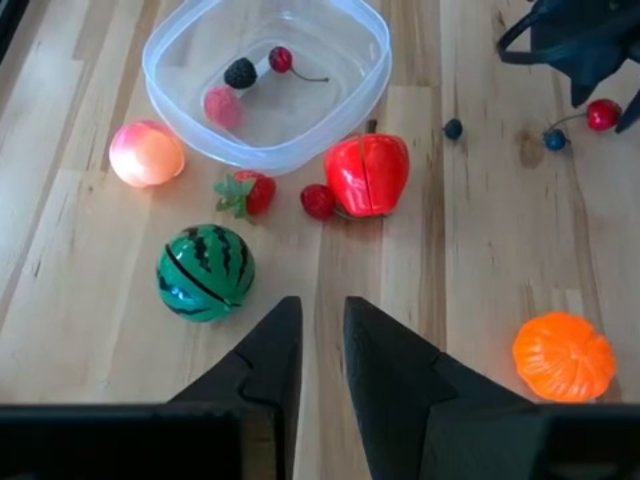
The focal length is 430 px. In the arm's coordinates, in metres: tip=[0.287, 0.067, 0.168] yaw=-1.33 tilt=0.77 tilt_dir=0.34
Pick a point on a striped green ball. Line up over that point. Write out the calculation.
Striped green ball: at (206, 264)
Spot straight below the gripper: (336, 389)
Error right in the picture ≈ -0.072 m
Error up in the picture ≈ 0.064 m
Picture right, in the arm's axes = (cos(yaw), sin(yaw)) = (cos(-1.33), sin(-1.33)) = (0.238, -0.971)
Picture up, in the arm's axes = (-sin(yaw), cos(yaw)) = (0.971, 0.238)
Move = error right * picture right + error up * picture up = -0.072 * (0.238, -0.971) + 0.064 * (0.971, 0.238) = (0.045, 0.085) m
Target = tip + move = (0.287, 0.067) + (0.045, 0.085) = (0.332, 0.152) m
Length of the move = sqrt(0.045^2 + 0.085^2) = 0.096 m
Lined up to begin with (within 0.02 m)? 0.096 >= 0.02, so no
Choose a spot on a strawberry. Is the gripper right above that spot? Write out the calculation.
Strawberry: at (248, 188)
Spot straight below the gripper: (336, 389)
Error right in the picture ≈ -0.055 m
Error up in the picture ≈ 0.132 m
Picture right, in the arm's axes = (cos(yaw), sin(yaw)) = (cos(-1.33), sin(-1.33)) = (0.238, -0.971)
Picture up, in the arm's axes = (-sin(yaw), cos(yaw)) = (0.971, 0.238)
Move = error right * picture right + error up * picture up = -0.055 * (0.238, -0.971) + 0.132 * (0.971, 0.238) = (0.115, 0.085) m
Target = tip + move = (0.287, 0.067) + (0.115, 0.085) = (0.402, 0.152) m
Length of the move = sqrt(0.115^2 + 0.085^2) = 0.143 m
Lined up (within 0.02 m)? 0.143 >= 0.02, so no
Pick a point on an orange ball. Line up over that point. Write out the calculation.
Orange ball: at (147, 148)
Spot straight below the gripper: (336, 389)
Error right in the picture ≈ -0.127 m
Error up in the picture ≈ 0.161 m
Picture right, in the arm's axes = (cos(yaw), sin(yaw)) = (cos(-1.33), sin(-1.33)) = (0.238, -0.971)
Picture up, in the arm's axes = (-sin(yaw), cos(yaw)) = (0.971, 0.238)
Move = error right * picture right + error up * picture up = -0.127 * (0.238, -0.971) + 0.161 * (0.971, 0.238) = (0.126, 0.162) m
Target = tip + move = (0.287, 0.067) + (0.126, 0.162) = (0.413, 0.229) m
Length of the move = sqrt(0.126^2 + 0.162^2) = 0.205 m
Lined up to begin with (within 0.02 m)? 0.205 >= 0.02, so no
